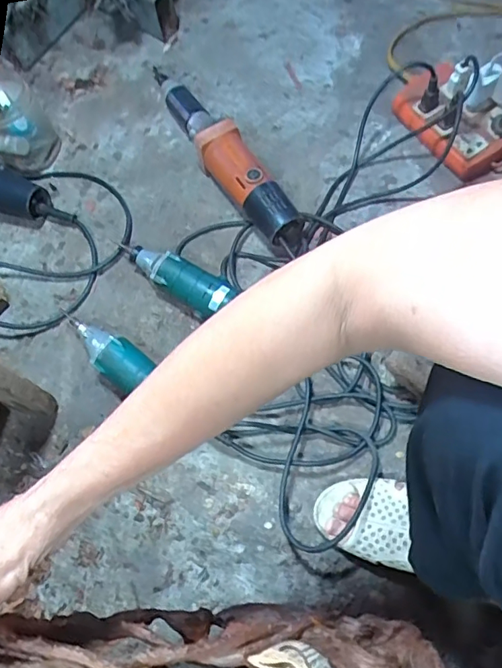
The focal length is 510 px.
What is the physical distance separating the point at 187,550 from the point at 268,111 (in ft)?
2.162

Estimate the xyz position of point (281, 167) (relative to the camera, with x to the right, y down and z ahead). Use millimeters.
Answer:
(46, -253, 780)

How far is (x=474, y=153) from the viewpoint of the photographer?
718 mm

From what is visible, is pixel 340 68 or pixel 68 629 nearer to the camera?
pixel 68 629

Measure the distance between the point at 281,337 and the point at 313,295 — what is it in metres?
0.027

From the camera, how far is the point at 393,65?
0.831 m

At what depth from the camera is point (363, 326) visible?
244mm

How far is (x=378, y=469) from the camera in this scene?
0.596m

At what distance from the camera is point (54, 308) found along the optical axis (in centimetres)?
71.1

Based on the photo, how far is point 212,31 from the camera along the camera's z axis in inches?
34.64

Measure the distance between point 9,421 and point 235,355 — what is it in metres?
0.491

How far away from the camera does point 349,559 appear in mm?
563

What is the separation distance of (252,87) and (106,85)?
0.245 meters

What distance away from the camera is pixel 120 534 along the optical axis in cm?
59.5

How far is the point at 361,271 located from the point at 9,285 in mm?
620

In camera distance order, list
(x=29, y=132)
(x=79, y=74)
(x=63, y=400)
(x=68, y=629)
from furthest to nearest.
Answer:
1. (x=79, y=74)
2. (x=29, y=132)
3. (x=63, y=400)
4. (x=68, y=629)

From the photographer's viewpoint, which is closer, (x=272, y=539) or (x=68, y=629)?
(x=68, y=629)

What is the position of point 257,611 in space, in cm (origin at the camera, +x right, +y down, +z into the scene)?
(0.5, 23.2, 43.0)

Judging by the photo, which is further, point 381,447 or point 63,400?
point 63,400

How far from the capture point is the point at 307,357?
27.1 centimetres

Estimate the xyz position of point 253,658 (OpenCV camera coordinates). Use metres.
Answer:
(0.002, 0.234, 0.369)

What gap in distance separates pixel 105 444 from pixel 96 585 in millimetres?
357

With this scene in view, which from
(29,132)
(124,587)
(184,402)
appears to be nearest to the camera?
(184,402)
